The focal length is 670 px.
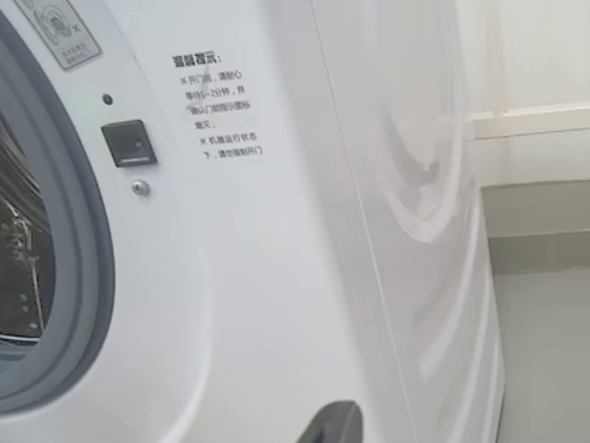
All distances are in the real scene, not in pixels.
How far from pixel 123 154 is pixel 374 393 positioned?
0.176m

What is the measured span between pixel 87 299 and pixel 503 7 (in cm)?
97.5

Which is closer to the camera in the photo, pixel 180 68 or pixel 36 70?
pixel 180 68

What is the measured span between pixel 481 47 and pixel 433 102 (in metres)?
0.702

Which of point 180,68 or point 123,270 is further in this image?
point 123,270

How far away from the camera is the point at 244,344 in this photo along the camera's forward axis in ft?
1.249

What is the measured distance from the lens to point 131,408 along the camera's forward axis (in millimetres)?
457

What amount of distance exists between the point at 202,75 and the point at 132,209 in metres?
0.099

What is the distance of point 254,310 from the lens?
369 millimetres

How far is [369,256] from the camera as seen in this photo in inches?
15.16

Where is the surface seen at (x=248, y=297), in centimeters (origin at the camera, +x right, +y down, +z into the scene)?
(-2.4, 4.0, 36.7)

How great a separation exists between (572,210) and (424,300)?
2.559 ft

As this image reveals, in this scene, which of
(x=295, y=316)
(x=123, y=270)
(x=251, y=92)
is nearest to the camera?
(x=251, y=92)

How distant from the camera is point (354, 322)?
358 millimetres

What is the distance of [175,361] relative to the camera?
1.390ft

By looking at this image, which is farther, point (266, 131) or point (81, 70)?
point (81, 70)

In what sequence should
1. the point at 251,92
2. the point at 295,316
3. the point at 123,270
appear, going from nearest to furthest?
the point at 251,92
the point at 295,316
the point at 123,270

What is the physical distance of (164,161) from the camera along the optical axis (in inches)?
14.74

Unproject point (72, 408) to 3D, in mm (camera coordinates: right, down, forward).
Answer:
(-146, 126, 480)

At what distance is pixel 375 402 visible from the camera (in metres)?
0.370

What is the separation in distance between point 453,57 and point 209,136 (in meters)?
0.377

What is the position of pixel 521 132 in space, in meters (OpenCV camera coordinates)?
(0.392, -0.163, 1.191)

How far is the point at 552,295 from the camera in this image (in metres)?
1.030
